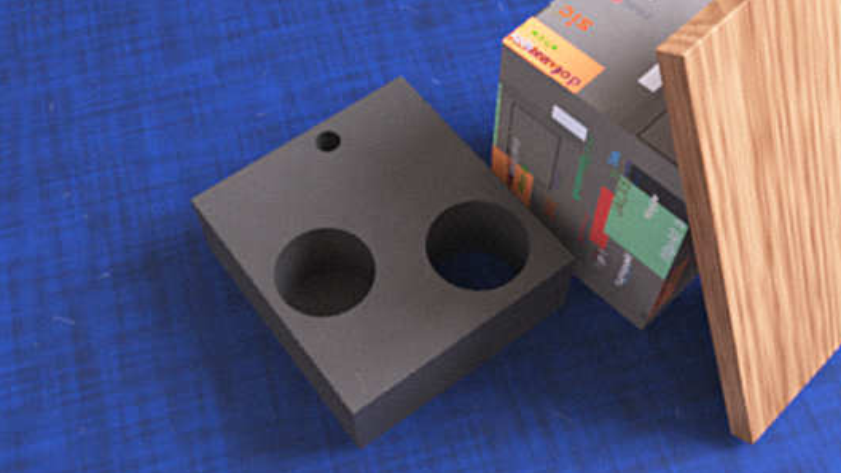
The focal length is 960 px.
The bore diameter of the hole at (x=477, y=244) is 4 cm.
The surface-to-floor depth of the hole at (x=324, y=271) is 4 cm.
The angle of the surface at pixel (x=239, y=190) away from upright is 90°.
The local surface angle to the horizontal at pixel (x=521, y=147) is 90°.
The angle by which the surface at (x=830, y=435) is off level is 0°.
